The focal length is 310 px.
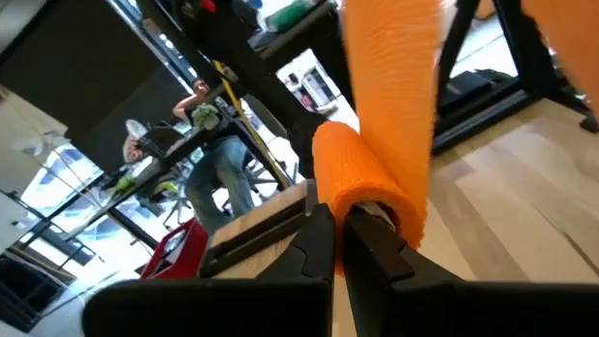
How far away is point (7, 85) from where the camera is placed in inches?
129.02

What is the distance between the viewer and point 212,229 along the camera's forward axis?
8.091 ft

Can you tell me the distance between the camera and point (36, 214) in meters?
3.930

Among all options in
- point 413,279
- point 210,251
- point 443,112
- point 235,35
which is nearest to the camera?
point 413,279

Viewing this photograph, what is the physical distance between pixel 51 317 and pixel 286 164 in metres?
3.517

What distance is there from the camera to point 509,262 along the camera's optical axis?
0.339m

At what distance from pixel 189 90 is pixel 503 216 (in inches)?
135.65

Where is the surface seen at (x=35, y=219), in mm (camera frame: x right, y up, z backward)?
(-3294, -635, -3912)

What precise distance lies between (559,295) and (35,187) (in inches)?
194.24

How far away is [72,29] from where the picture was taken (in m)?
3.070

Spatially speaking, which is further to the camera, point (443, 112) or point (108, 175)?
point (108, 175)

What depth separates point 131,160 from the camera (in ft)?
10.362

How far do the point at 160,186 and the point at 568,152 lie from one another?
3.514 meters

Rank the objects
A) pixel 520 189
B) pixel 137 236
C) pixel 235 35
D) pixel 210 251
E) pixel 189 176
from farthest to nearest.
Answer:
pixel 137 236 > pixel 189 176 > pixel 210 251 > pixel 235 35 > pixel 520 189

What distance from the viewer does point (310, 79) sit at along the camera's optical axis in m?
3.460

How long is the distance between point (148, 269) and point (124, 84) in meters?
1.962

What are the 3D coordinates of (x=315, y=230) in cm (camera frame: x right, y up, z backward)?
(0.4, -1.7, -8.4)

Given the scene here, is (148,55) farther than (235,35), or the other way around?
(148,55)

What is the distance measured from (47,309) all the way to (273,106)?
190.74 inches

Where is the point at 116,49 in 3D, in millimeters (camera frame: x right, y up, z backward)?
(-1848, 1200, -3174)

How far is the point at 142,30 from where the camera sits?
314.2 centimetres

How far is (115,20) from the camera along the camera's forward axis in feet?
10.029

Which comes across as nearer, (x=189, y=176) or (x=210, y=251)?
(x=210, y=251)
